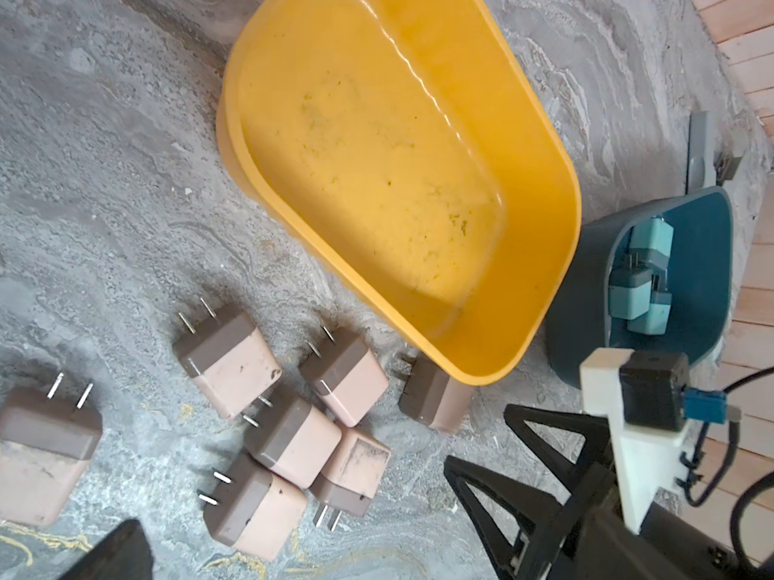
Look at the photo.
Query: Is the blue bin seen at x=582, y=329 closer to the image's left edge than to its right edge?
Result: No.
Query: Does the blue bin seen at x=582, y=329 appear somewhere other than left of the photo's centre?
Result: Yes.
